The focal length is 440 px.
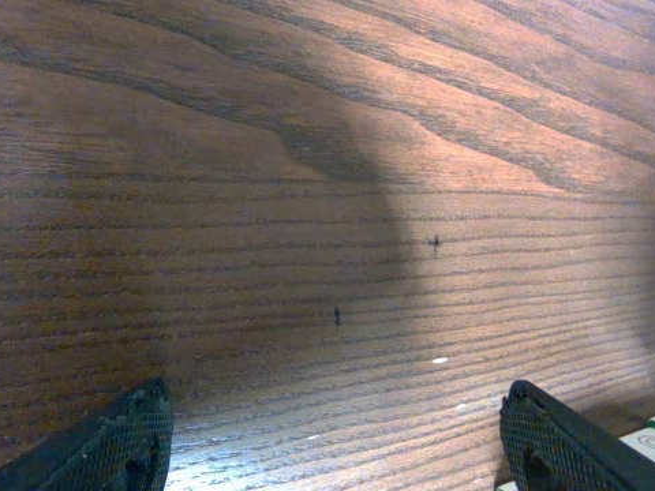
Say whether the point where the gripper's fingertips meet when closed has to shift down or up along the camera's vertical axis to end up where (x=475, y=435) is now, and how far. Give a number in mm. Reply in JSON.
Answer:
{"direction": "down", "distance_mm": 27}

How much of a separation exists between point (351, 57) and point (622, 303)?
0.148m

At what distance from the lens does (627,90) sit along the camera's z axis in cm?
17.7

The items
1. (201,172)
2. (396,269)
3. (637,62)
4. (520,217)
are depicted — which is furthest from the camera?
(637,62)

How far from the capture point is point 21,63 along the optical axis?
8.7 cm

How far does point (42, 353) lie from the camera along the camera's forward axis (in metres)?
0.088

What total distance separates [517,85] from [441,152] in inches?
1.68

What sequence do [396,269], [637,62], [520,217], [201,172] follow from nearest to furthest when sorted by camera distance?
[201,172], [396,269], [520,217], [637,62]

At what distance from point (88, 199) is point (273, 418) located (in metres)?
0.066

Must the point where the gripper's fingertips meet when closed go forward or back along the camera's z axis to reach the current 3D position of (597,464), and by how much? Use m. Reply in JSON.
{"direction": "back", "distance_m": 0.034}

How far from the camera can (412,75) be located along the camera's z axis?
129mm

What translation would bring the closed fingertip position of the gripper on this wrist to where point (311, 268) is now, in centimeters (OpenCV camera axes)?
(-0.5, -2.8, 1.9)

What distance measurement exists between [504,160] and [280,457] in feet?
0.372

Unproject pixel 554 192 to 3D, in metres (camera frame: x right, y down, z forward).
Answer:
(0.082, -0.019, 0.157)

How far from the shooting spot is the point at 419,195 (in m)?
0.130

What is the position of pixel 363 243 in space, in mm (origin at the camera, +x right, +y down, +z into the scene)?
(10, -1, 121)

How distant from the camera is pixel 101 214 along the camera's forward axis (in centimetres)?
9.3

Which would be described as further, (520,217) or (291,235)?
(520,217)

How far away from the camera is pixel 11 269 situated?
86 millimetres

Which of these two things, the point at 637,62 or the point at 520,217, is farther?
the point at 637,62

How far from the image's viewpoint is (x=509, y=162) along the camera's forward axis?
14.7 cm

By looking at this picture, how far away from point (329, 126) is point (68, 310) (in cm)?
7.4

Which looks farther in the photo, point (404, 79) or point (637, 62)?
point (637, 62)

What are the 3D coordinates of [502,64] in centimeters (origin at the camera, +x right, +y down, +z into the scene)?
(5.8, -6.0, 14.5)

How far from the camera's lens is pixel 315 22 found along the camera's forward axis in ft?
0.376

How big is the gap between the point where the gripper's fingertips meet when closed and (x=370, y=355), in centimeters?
3.0

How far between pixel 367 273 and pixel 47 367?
0.077m
